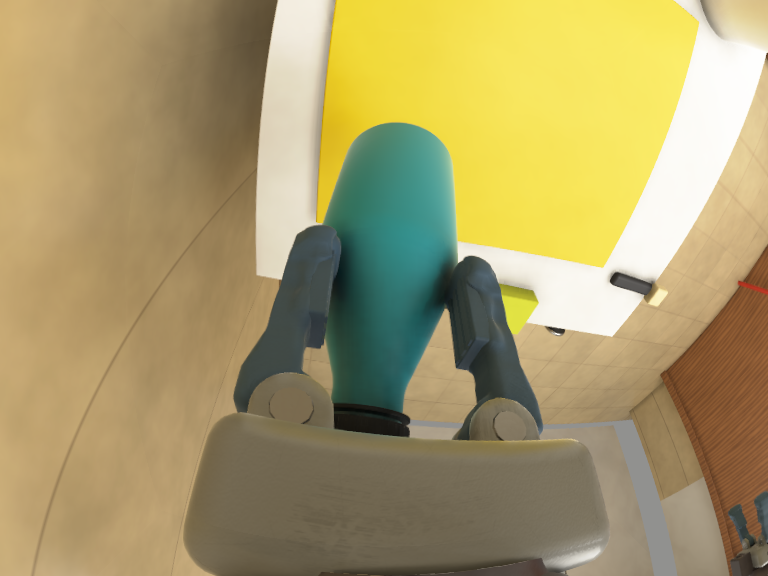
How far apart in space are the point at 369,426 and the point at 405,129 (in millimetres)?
138

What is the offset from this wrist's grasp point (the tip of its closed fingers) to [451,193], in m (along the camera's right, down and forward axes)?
(0.028, -0.037, 0.027)

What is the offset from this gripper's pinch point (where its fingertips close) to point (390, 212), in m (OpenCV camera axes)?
(-0.002, -0.020, -0.003)

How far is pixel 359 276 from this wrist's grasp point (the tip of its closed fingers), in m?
0.016

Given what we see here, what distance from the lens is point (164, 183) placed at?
370 mm

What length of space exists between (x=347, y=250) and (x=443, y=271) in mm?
37

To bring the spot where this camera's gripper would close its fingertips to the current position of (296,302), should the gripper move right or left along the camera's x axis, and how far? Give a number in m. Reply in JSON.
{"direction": "left", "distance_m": 0.028}

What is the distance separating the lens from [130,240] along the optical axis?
0.319 metres

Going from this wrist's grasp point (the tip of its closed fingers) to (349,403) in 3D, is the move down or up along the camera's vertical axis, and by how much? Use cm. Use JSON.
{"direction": "down", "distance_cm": 4.4}

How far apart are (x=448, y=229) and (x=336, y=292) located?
0.172 feet

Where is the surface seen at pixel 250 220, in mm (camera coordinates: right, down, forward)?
(-363, -183, 832)

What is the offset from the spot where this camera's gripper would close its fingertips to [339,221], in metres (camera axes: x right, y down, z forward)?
(-0.021, -0.018, 0.002)

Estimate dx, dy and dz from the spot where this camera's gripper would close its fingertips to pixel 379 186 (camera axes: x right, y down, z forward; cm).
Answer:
(-0.6, -3.3, 0.6)

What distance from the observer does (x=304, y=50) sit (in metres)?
0.241

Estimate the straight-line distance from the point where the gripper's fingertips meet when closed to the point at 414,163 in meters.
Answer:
0.051

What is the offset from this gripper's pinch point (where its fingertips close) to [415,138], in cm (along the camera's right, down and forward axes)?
(1.1, -6.6, 2.9)

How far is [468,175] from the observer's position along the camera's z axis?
311 millimetres

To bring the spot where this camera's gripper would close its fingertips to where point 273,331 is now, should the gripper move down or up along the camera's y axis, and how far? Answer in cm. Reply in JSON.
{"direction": "down", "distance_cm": 1.9}

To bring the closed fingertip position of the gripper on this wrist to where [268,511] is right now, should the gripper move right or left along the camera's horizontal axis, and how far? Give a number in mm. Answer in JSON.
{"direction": "left", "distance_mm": 19}

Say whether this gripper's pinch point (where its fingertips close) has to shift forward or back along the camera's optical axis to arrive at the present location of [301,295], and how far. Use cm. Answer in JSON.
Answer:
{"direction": "back", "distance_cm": 3.4}
